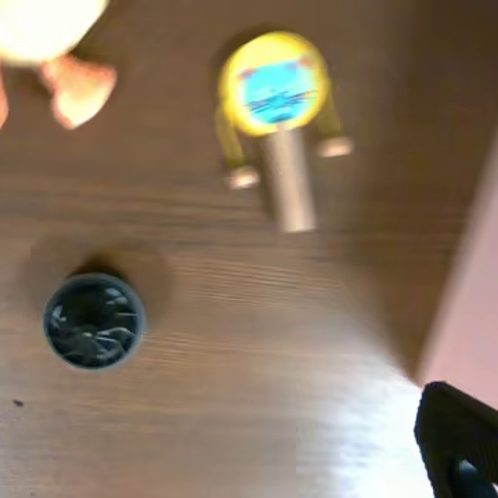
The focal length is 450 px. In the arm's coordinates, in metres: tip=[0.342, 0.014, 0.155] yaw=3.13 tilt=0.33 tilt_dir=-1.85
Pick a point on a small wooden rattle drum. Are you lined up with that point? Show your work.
Small wooden rattle drum: at (273, 76)
Going straight down, the gripper lands at: (181, 270)
Offset right in the image ≈ 0.046 m
Offset up in the image ≈ 0.105 m
Image right, in the arm's axes = (cos(yaw), sin(yaw)) = (cos(3.13), sin(3.13)) = (-1.000, 0.012)
Image up, in the arm's axes = (-sin(yaw), cos(yaw)) = (-0.012, -1.000)
Move = offset right × image right + offset up × image up = 0.046 × (-1.000, 0.012) + 0.105 × (-0.012, -1.000) = (-0.047, -0.104) m
Goal = tip + move = (0.342, 0.014) + (-0.047, -0.104) = (0.295, -0.090) m
Distance to move = √((-0.047)² + (-0.104)²) = 0.114 m
Lined up (within 0.02 m)? 0.114 ≥ 0.02, so no
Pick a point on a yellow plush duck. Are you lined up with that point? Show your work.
Yellow plush duck: at (18, 32)
Going straight down, the gripper lands at: (181, 270)
Offset right in the image ≈ -0.071 m
Offset up in the image ≈ 0.111 m
Image right, in the arm's axes = (cos(yaw), sin(yaw)) = (cos(3.13), sin(3.13)) = (-1.000, 0.012)
Image up, in the arm's axes = (-sin(yaw), cos(yaw)) = (-0.012, -1.000)
Move = offset right × image right + offset up × image up = -0.071 × (-1.000, 0.012) + 0.111 × (-0.012, -1.000) = (0.070, -0.112) m
Goal = tip + move = (0.342, 0.014) + (0.070, -0.112) = (0.412, -0.098) m
Distance to move = √(0.070² + (-0.112)²) = 0.132 m
Lined up (within 0.02 m)? 0.132 ≥ 0.02, so no
